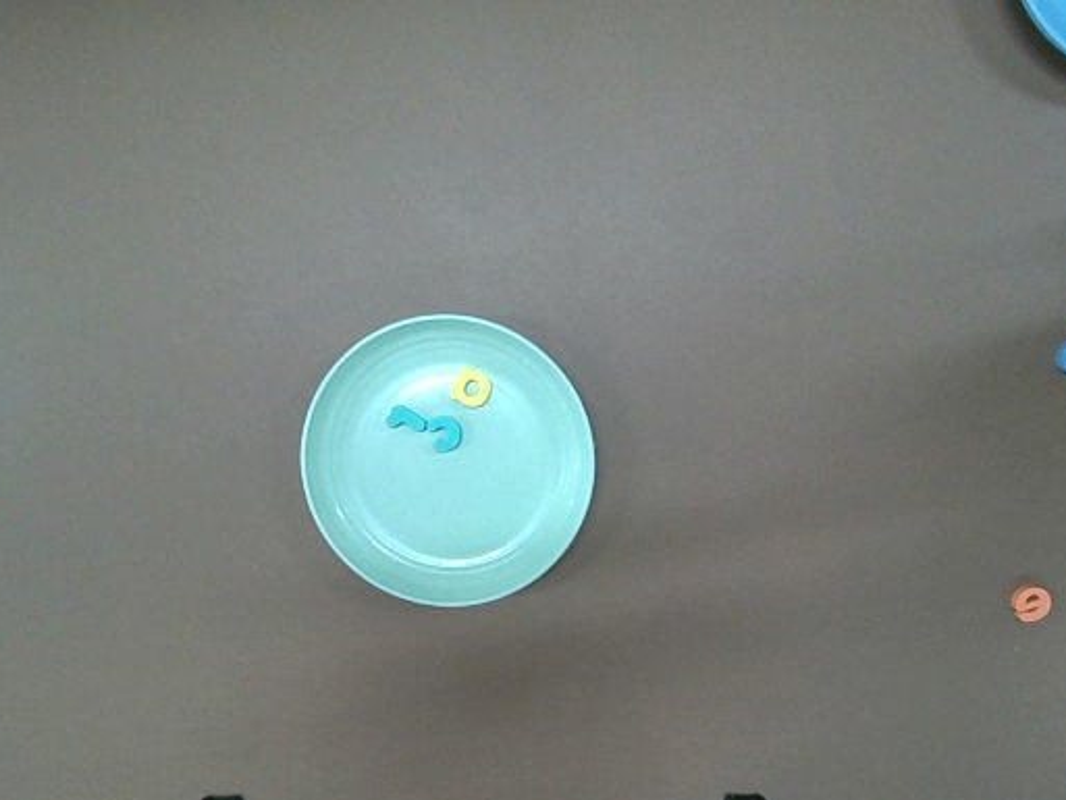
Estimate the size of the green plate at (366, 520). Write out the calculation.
Actual span ≈ 19.9 cm
Opposite edges: (300, 460), (595, 460)
Span in pixels = 595 − 300 = 295 px
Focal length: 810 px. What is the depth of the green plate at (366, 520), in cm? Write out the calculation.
Depth = focal length × actual span / span in pixels = 810 × 19.9 / 295 = 54.6 cm
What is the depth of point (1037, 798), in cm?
60.9
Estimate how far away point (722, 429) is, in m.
0.563
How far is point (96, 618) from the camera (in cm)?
58.8
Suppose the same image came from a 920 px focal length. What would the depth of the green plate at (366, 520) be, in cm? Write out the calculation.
Depth = focal length × actual span / span in pixels = 920 × 19.9 / 295 = 62.1 cm
